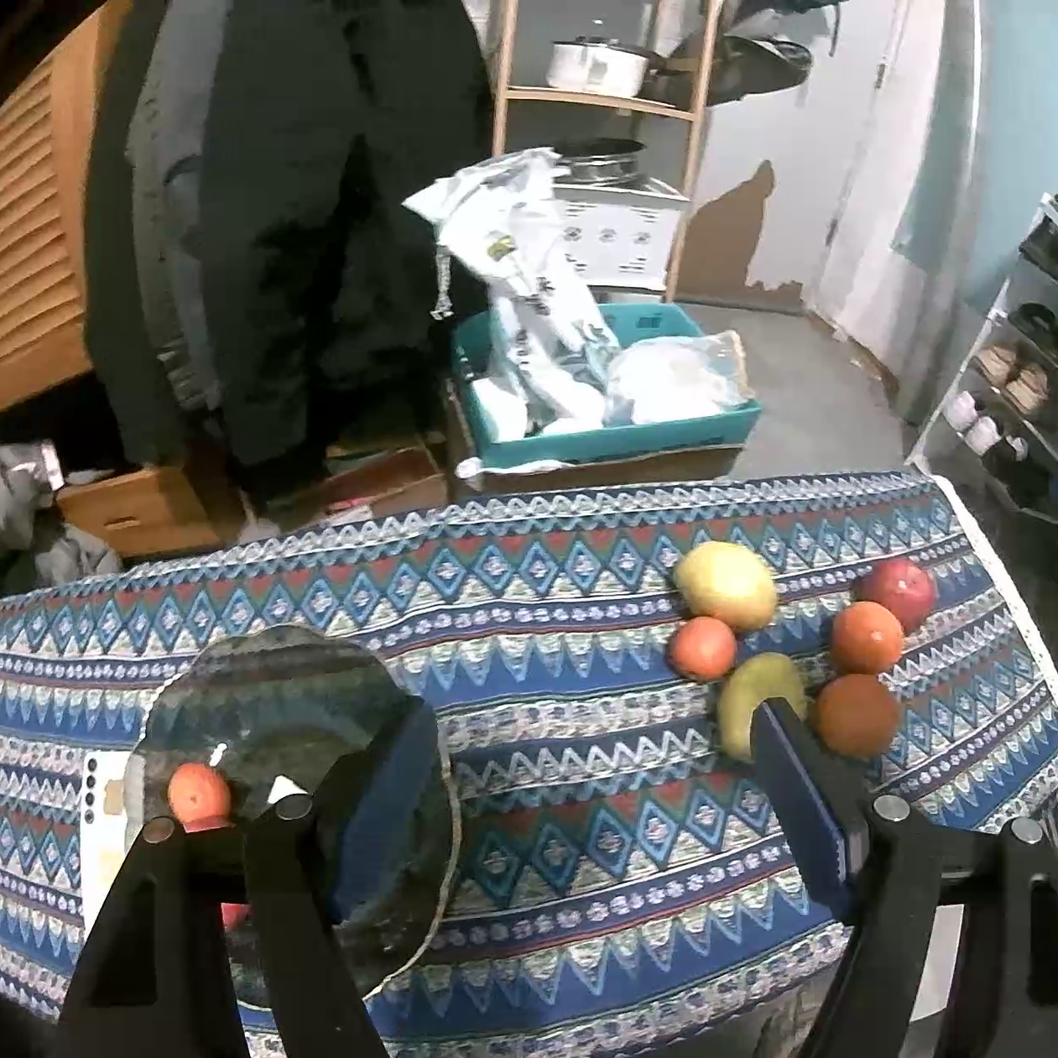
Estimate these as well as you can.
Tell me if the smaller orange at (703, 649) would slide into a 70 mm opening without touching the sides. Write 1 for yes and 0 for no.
1
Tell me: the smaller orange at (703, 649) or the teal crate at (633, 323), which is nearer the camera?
smaller orange
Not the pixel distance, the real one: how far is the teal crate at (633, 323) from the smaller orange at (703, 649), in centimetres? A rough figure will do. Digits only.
57
